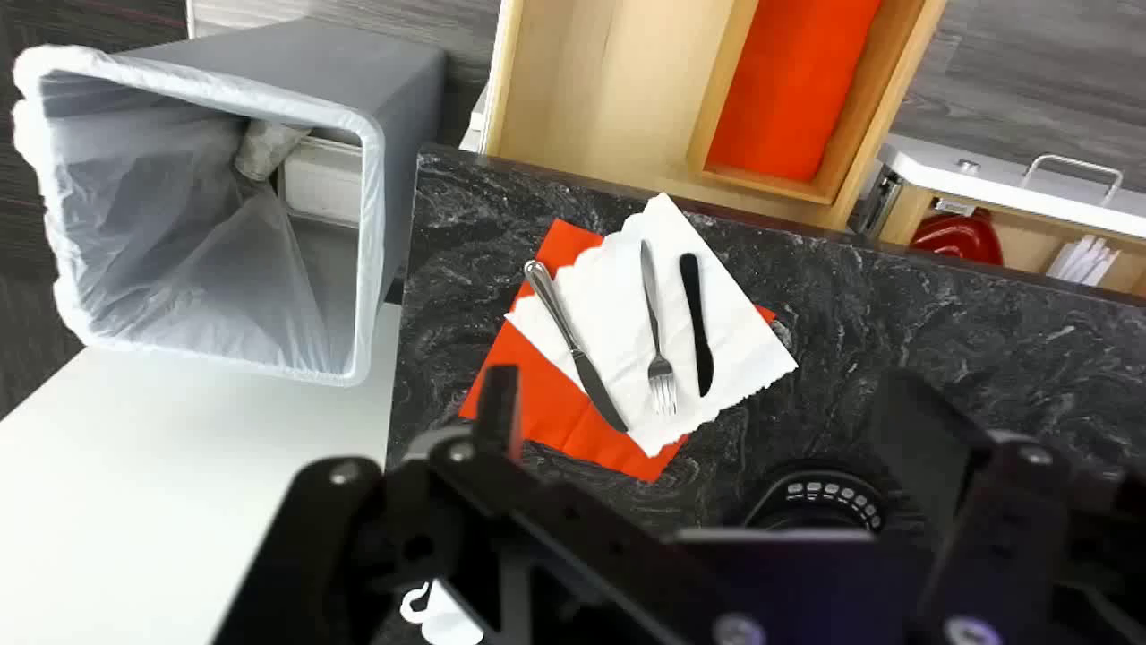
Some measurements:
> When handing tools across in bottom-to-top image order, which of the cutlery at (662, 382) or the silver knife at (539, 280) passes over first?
the cutlery
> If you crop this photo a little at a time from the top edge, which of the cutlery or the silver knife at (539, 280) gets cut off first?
the silver knife
